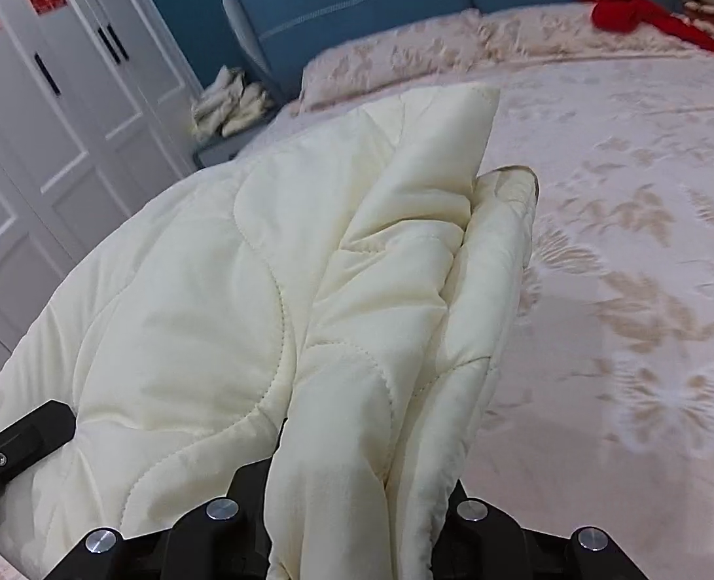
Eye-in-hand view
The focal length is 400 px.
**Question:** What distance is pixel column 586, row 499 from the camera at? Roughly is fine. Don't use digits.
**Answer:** twenty-one centimetres

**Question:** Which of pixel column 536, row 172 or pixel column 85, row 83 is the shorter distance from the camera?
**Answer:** pixel column 536, row 172

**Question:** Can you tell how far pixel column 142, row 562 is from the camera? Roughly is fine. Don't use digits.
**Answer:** six centimetres

